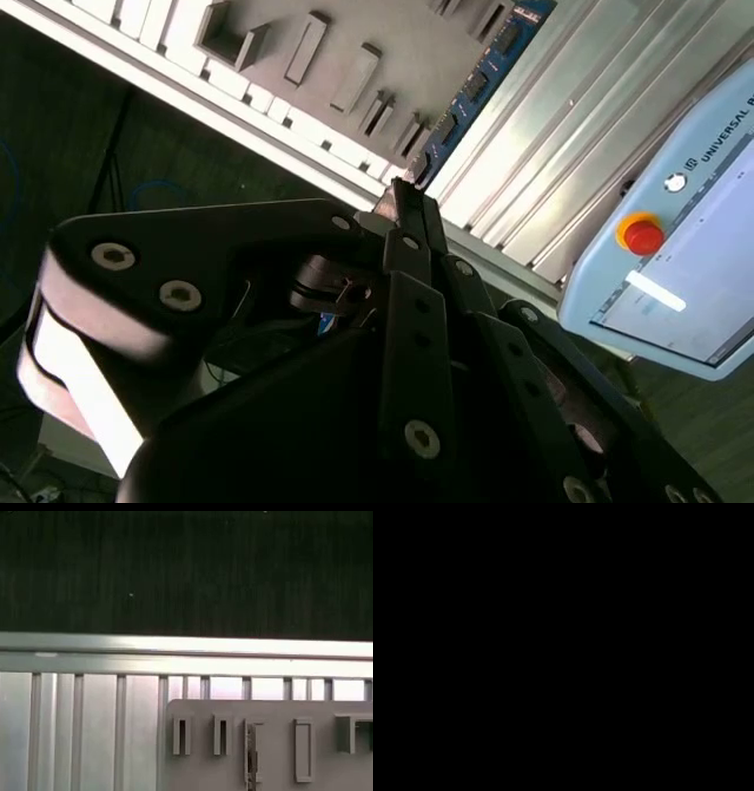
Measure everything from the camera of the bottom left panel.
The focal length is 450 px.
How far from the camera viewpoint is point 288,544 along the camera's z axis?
4.170 ft

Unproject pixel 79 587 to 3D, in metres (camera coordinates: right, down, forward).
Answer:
(-0.286, -0.167, 1.263)

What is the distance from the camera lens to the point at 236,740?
1.349 ft

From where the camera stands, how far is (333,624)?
1232 millimetres

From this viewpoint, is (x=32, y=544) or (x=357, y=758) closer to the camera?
(x=357, y=758)

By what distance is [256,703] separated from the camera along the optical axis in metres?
0.42

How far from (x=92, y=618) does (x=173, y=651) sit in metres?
0.85

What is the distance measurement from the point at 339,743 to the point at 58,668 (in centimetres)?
27.1

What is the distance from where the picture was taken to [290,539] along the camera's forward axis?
1.27 meters

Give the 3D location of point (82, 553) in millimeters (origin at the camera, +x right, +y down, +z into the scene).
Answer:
(-279, -260, 1279)

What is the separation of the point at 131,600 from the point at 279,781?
0.92 metres

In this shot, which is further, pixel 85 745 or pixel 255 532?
pixel 255 532

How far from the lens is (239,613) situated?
1241 millimetres

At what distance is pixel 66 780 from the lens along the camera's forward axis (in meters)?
0.42

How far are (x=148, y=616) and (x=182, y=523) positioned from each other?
0.909 ft

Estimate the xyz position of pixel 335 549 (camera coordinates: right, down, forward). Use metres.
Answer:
(0.421, -0.285, 1.268)

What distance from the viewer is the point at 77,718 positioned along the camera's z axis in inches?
16.90

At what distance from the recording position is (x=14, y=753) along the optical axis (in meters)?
0.42

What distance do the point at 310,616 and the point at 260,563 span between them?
0.663 feet

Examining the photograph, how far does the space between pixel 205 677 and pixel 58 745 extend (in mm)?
150
